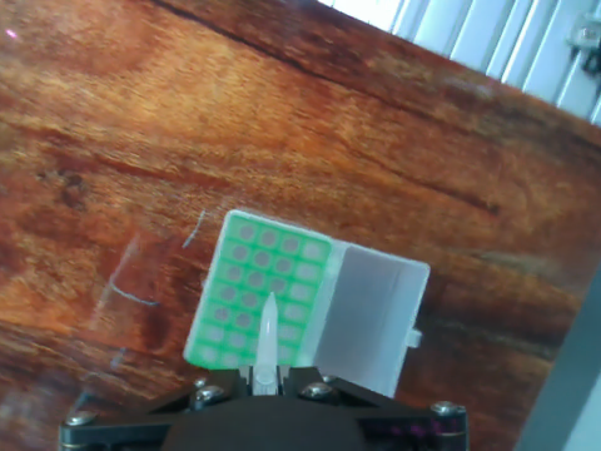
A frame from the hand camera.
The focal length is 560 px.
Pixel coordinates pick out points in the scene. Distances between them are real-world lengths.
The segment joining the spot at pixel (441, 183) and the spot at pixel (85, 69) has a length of 14.5 inches.
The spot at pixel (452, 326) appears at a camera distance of 23.5 inches.
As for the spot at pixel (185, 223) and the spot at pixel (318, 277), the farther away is the spot at pixel (185, 223).
